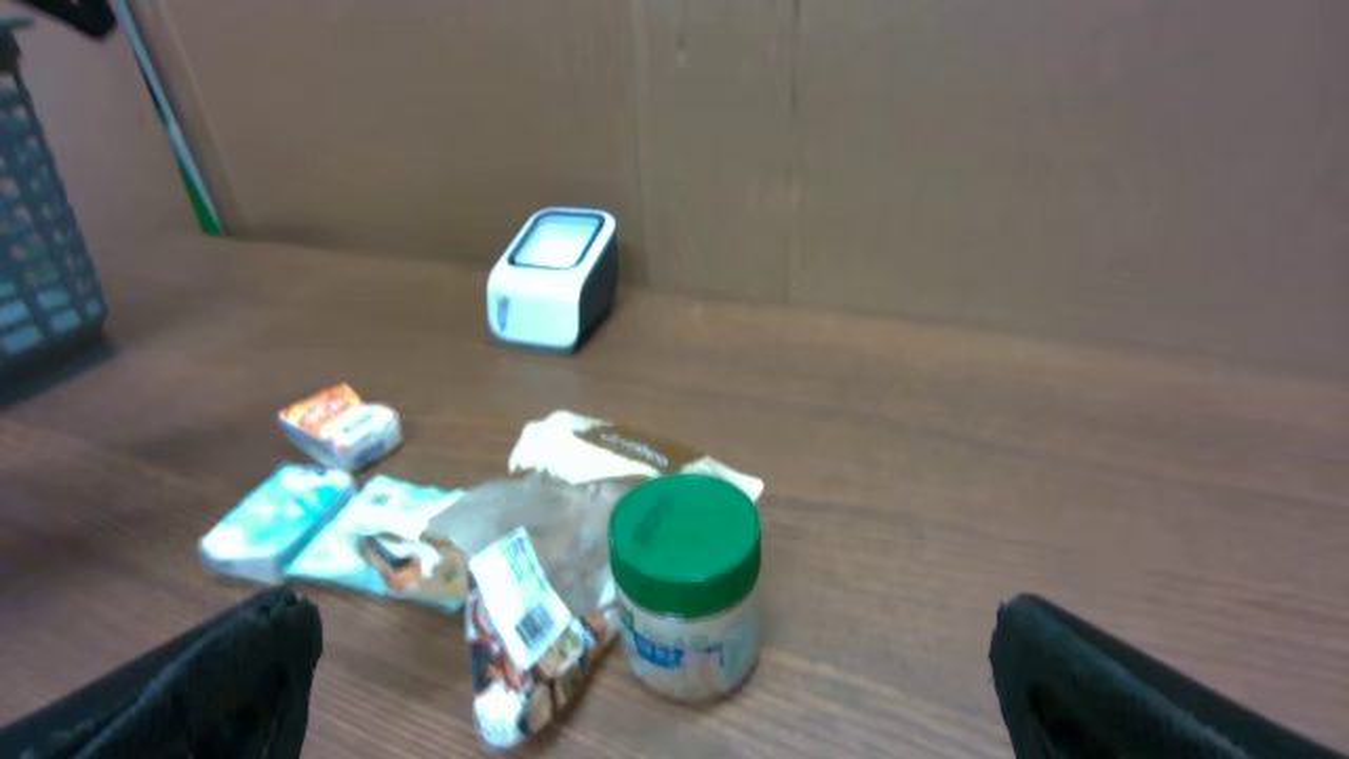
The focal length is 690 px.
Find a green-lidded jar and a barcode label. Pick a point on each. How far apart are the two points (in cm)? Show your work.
Green-lidded jar: at (686, 517), depth ≈ 29.5 cm
Barcode label: at (528, 610), depth ≈ 30.0 cm
Gap across the image ≈ 8.1 cm
Depth gap = 30.0 - 29.5 = 0.5 cm
Straight-line distance = √(gap across the image² + depth gap²) = √(8.1² + 0.5²) = 8.1 cm
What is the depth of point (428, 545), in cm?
31.3
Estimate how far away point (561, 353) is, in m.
0.599
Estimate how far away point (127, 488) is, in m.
0.469
